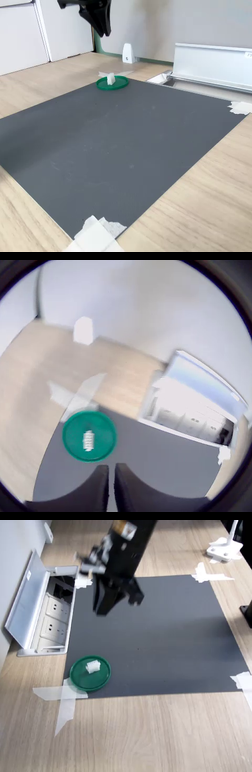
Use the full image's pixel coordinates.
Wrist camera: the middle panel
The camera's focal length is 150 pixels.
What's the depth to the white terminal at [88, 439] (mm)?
217 millimetres
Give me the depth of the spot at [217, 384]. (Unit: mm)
237 millimetres
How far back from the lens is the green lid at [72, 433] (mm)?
217 millimetres
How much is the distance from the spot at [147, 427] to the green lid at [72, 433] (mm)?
126 millimetres
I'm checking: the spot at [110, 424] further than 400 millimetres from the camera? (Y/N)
N
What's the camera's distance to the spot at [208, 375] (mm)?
238 millimetres
